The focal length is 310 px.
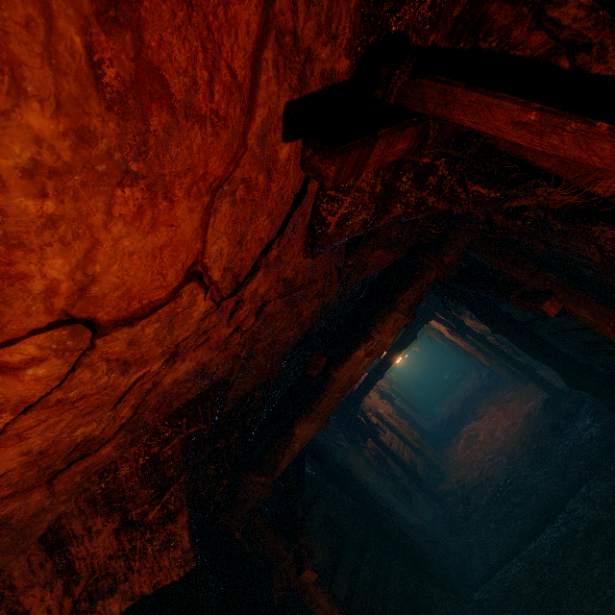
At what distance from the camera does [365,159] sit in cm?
136

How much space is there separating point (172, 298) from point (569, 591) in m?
6.17

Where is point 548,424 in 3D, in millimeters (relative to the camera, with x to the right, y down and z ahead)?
(5782, 2805, 7387)

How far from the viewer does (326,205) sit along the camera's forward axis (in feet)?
7.10

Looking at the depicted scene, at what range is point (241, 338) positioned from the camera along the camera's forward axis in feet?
8.89

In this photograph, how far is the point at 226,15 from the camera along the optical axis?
3.20 feet

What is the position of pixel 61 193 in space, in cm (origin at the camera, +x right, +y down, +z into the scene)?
(-72, -33, 90)

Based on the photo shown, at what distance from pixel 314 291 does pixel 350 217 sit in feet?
3.26

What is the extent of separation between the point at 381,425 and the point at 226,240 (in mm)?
12079

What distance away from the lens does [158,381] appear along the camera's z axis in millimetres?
2143

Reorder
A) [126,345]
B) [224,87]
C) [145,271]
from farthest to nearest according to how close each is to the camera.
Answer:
[126,345], [145,271], [224,87]

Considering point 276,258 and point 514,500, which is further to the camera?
point 514,500

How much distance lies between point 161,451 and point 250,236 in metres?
2.00

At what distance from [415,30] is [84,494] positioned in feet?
11.9

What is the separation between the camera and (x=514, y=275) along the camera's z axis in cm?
308

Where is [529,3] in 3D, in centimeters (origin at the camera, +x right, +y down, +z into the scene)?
(111, -152, 154)

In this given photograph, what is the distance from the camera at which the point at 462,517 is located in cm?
754

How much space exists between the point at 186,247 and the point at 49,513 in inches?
88.0

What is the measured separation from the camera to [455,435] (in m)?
13.0

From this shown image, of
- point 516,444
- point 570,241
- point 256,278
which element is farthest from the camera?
point 516,444

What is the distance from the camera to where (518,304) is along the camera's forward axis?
10.4 ft

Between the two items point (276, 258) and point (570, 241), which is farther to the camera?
point (570, 241)

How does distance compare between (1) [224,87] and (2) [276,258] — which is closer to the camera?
(1) [224,87]
